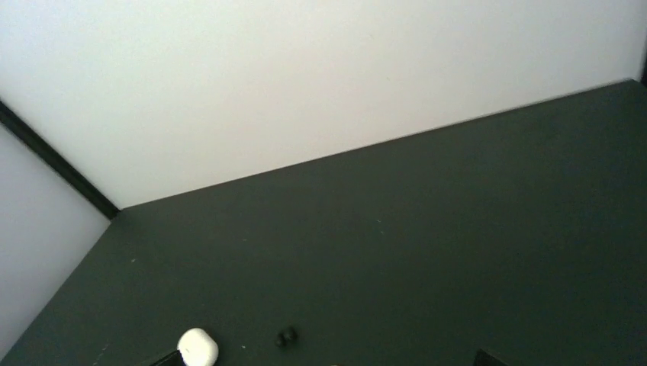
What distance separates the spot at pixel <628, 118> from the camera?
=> 17.9 in
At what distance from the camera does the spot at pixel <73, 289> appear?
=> 26.2 in
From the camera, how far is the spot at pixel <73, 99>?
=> 26.6 in
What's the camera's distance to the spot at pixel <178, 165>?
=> 30.0 in
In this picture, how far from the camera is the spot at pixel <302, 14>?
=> 20.3 in
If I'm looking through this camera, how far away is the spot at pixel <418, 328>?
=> 13.8 in
